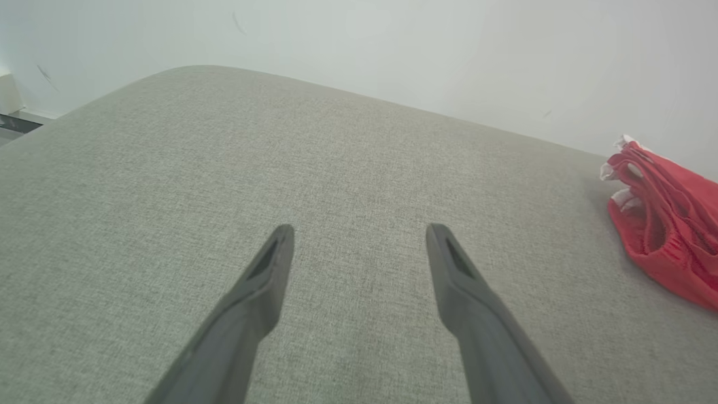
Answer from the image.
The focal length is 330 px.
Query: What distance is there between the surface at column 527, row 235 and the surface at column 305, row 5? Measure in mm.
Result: ~530 mm
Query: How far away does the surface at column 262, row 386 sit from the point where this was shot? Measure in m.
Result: Roughly 0.147 m from the viewpoint.
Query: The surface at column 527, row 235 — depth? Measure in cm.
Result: Maybe 25.0 cm.
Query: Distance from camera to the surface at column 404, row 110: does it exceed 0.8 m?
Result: no
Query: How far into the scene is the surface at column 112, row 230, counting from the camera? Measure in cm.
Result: The camera is 19.9 cm from the surface at column 112, row 230.
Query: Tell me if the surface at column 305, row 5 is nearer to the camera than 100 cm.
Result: yes
